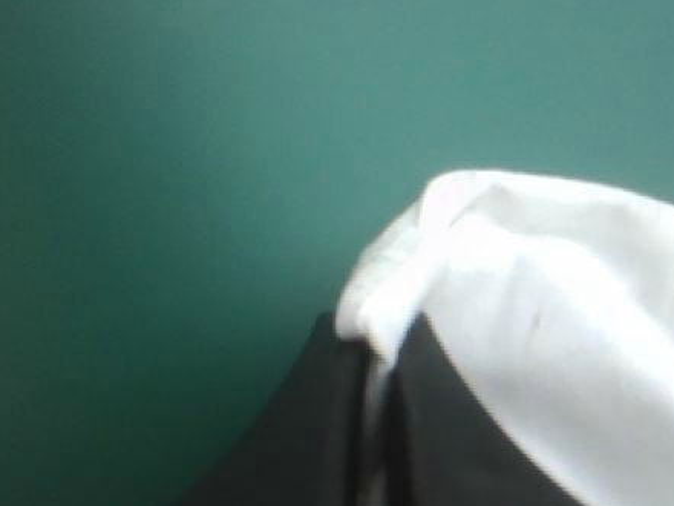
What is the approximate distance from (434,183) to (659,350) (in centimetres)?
4.4

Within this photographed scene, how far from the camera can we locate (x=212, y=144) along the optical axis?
0.13 meters

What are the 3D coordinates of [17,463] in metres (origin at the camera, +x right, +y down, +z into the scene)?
(-0.048, 0.032, 0.123)

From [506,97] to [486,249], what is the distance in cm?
2.6

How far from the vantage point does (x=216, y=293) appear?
12.5 centimetres

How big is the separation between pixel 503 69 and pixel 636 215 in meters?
0.03

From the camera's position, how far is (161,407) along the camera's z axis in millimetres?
124

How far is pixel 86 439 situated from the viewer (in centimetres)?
12.3

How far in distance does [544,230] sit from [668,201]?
0.070 feet

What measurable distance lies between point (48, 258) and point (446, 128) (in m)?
0.07

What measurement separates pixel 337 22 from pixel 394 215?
3.5cm

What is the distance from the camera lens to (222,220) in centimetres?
12.5

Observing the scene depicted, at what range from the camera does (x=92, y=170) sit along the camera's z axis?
128 mm

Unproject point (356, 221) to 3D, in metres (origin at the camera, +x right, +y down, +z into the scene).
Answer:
(0.003, -0.005, 0.124)

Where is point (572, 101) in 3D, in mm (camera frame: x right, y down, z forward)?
(40, -25, 124)

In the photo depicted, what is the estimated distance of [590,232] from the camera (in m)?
0.12

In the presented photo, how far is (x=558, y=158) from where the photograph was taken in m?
0.12

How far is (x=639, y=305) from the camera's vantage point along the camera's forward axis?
123mm
